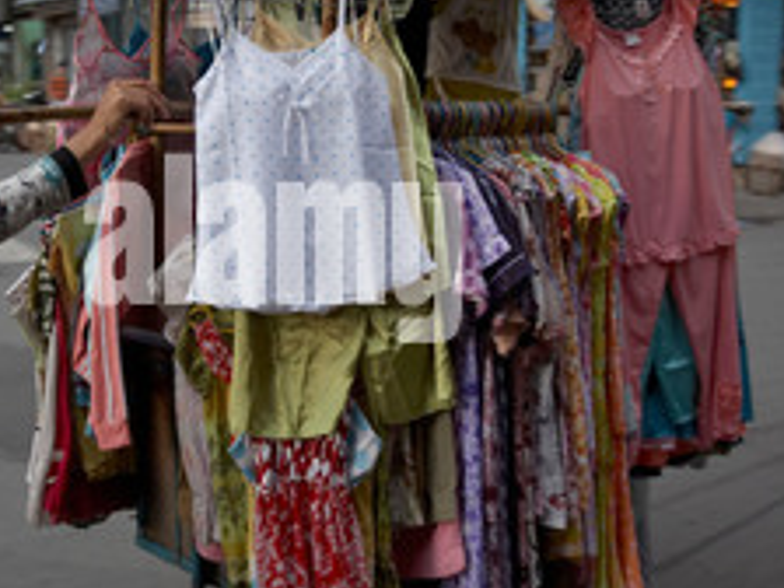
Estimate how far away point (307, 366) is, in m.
2.553
